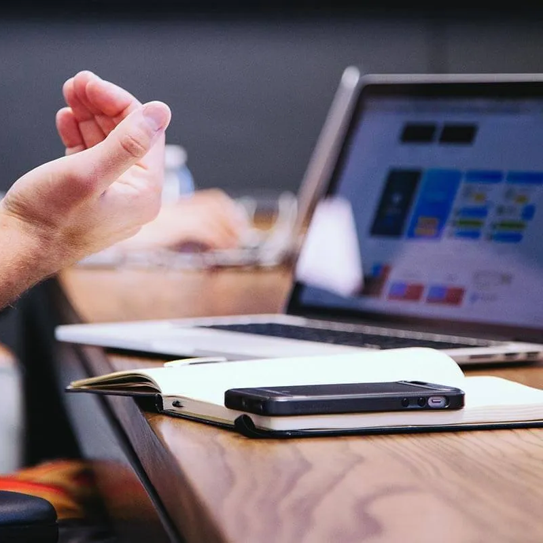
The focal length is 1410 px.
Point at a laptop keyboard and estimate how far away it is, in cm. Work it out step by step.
Pixel: (348, 337)
Endpoints: (202, 327), (491, 344)
Apparent size = √((491 - 202)² + (344 - 327)²) = 289 px
Real size ≈ 21.1 cm
Distance = focal length · real size / apparent size = 1410 · 21.1 / 289 = 102.9 cm
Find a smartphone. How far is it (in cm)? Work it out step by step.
Pixel: (346, 399)
Endpoints: (225, 400), (463, 395)
Apparent size = √((463 - 225)² + (400 - 395)²) = 238 px
Real size ≈ 12.5 cm
Distance = focal length · real size / apparent size = 1410 · 12.5 / 238 = 74.1 cm
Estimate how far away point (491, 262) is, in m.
1.028
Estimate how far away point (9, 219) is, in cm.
88.3
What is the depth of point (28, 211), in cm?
87.4
